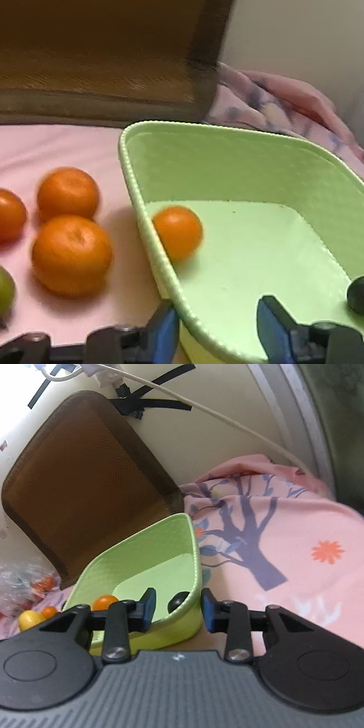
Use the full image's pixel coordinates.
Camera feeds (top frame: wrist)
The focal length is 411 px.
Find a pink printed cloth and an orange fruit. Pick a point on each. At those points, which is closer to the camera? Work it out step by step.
Pink printed cloth: pixel (22, 149), depth ≈ 25.4 cm
Orange fruit: pixel (178, 232), depth ≈ 20.8 cm
Compare the depths: 20.8 < 25.4
Closer to the camera: orange fruit
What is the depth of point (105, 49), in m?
0.34
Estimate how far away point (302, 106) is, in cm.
46.5
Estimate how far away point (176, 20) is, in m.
0.35
